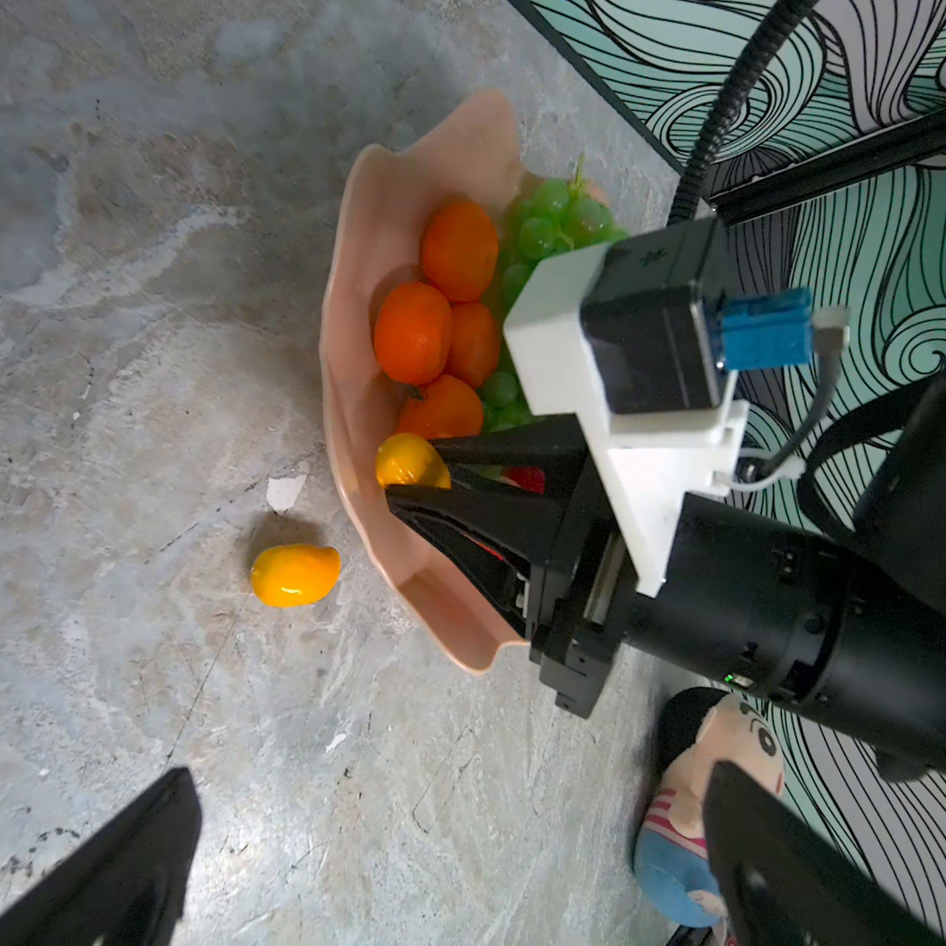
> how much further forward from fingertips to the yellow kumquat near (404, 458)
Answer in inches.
5.3 inches
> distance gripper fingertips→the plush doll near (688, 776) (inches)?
17.1 inches
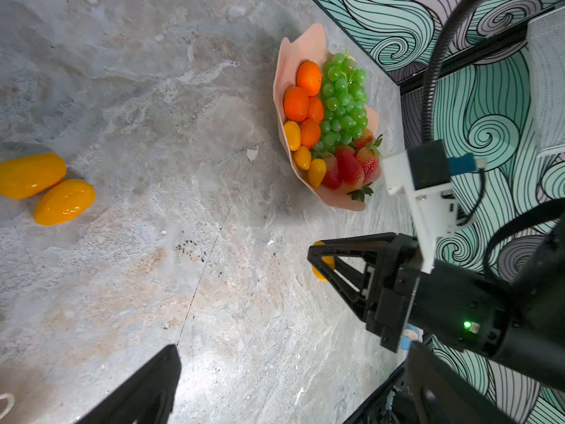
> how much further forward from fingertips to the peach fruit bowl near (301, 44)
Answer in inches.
13.0 inches
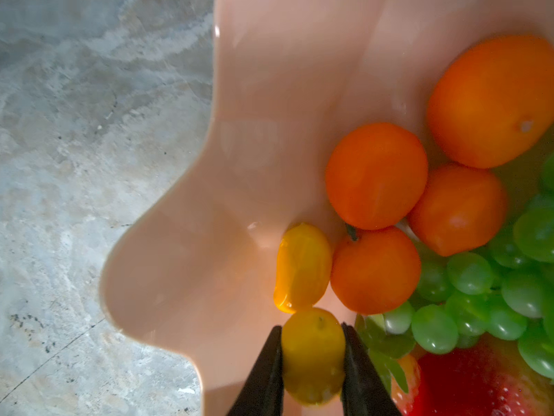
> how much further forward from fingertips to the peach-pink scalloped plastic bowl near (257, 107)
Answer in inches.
0.8 inches
